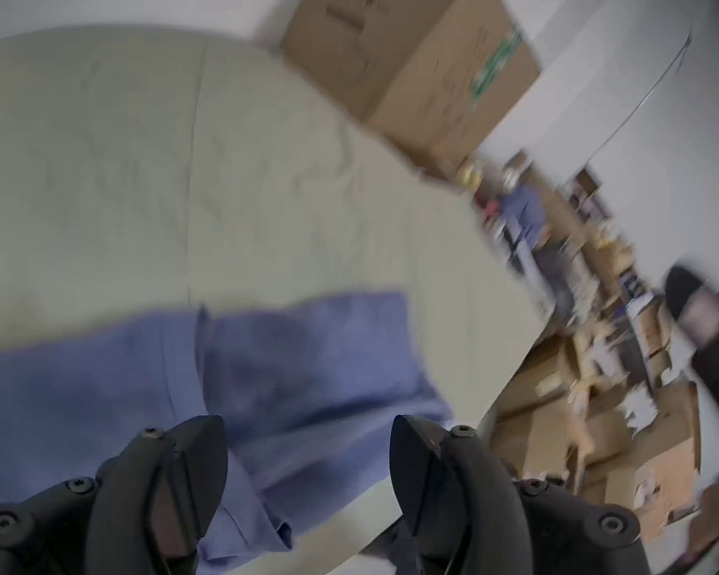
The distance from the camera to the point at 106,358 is 13 centimeters.
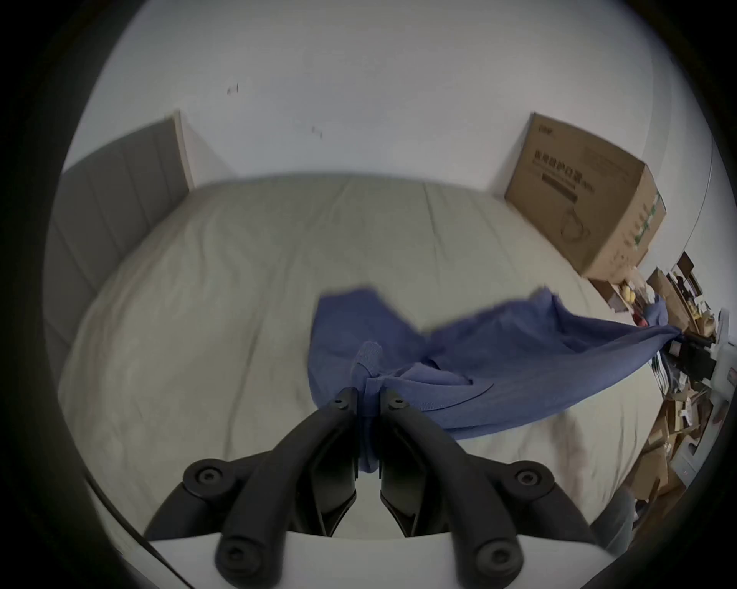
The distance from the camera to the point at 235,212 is 46 centimeters.
